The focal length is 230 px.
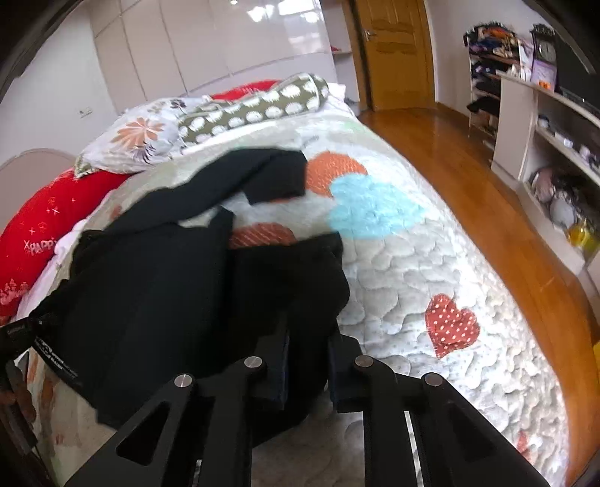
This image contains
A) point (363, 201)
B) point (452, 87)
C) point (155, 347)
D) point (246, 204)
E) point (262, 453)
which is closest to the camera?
point (262, 453)

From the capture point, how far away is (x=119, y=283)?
0.175 meters

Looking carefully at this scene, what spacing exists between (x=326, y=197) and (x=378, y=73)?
262.2cm

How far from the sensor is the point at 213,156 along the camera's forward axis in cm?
41.0

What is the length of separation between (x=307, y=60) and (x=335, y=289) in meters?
2.091

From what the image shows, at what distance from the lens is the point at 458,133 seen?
1539 millimetres

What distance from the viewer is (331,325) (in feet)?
0.354

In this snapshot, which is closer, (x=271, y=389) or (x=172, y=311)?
(x=271, y=389)

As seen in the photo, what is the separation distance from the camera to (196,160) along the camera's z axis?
1.393ft

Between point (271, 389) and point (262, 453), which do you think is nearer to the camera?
point (271, 389)

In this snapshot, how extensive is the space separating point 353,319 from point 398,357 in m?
0.036

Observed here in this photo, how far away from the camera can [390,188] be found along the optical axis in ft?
0.683

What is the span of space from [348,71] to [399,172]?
255.2 cm

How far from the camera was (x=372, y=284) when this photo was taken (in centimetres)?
14.7

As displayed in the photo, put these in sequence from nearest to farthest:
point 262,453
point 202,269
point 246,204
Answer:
point 262,453 → point 202,269 → point 246,204

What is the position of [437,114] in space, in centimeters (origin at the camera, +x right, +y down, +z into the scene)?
(151.2, -166.5, 196.4)

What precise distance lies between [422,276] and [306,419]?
116mm

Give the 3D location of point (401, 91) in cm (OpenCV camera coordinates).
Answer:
(108.8, -190.8, 196.1)

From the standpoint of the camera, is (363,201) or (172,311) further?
(363,201)

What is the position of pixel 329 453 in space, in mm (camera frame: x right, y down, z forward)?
(11, 97, 83)

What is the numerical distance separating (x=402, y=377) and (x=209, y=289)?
4.97 inches

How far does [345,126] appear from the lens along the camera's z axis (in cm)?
36.3

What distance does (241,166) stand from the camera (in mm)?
251
